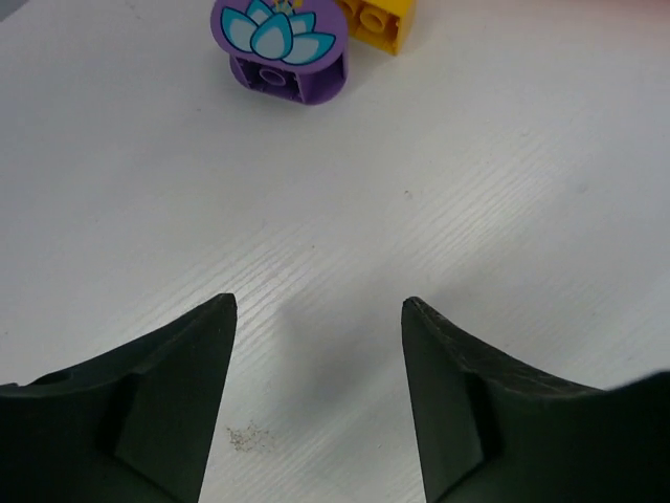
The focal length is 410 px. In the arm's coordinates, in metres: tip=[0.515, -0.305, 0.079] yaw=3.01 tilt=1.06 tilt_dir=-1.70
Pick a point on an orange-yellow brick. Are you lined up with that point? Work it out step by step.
Orange-yellow brick: pixel (380, 23)
Spot straight below the gripper: (319, 310)
Gap right in the picture ≈ 0.028 m
Gap up in the picture ≈ 0.136 m
Picture right, in the arm's axes = (cos(yaw), sin(yaw)) = (cos(3.01), sin(3.01)) = (-0.991, 0.131)
Picture up, in the arm's axes = (-sin(yaw), cos(yaw)) = (-0.131, -0.991)
Move = gap right × picture right + gap up × picture up = 0.028 × (-0.991, 0.131) + 0.136 × (-0.131, -0.991) = (-0.046, -0.131) m
Goal = tip + move = (0.515, -0.305) + (-0.046, -0.131) = (0.469, -0.436) m
Length of the move = √((-0.046)² + (-0.131)²) = 0.139 m
Lined up (within 0.02 m)? 0.139 ≥ 0.02, so no
